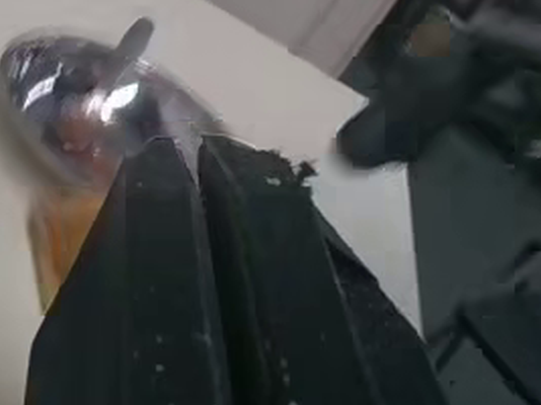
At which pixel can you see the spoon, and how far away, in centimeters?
(122, 55), 41.7 centimeters

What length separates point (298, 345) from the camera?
65mm

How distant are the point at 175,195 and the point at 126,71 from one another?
35.5 centimetres

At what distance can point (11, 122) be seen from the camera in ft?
1.17

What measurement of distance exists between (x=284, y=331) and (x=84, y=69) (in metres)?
0.36

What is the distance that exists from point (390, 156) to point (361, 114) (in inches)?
0.52

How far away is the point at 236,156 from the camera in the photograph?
9.0cm

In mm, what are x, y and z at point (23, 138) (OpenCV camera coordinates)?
(-111, -28, 353)

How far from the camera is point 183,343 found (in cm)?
6.2

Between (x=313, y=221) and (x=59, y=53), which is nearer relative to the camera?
(x=313, y=221)

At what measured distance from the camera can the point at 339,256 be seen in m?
0.08

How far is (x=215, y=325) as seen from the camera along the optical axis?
64 mm

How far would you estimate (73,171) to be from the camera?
34.4 cm

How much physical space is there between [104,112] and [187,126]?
0.04 metres

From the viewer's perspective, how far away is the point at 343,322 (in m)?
0.07

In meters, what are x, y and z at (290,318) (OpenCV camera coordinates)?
(0.001, 0.009, 0.066)
